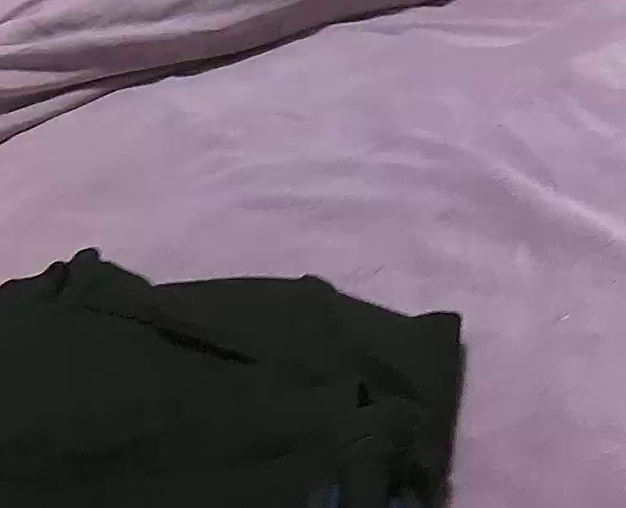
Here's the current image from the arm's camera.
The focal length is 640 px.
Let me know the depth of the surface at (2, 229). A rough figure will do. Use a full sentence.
The z-distance from the camera to the surface at (2, 229) is 44 centimeters.
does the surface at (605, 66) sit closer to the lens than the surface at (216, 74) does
yes
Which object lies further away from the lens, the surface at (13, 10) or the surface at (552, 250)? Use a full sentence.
Of the two, the surface at (13, 10) and the surface at (552, 250), the farther is the surface at (13, 10).
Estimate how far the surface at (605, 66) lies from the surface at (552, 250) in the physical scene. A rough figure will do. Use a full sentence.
The 3D distance between the surface at (552, 250) and the surface at (605, 66) comes to 24 centimeters.
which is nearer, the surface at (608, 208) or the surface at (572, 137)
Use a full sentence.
Comparing the surface at (608, 208) with the surface at (572, 137), the nearer to the camera is the surface at (608, 208).
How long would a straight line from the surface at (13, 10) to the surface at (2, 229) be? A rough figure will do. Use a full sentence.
The straight-line distance between the surface at (13, 10) and the surface at (2, 229) is 50 centimeters.
